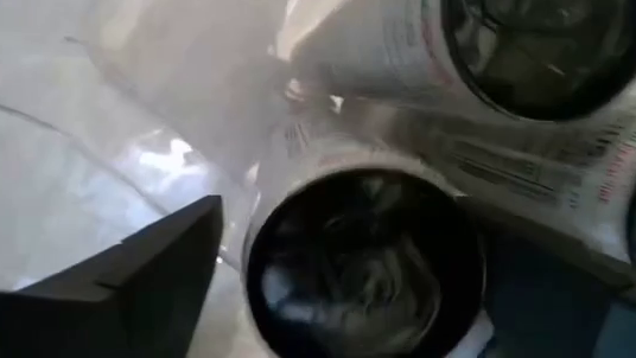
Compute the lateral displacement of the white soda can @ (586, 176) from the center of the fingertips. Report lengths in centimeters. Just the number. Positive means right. 6.4
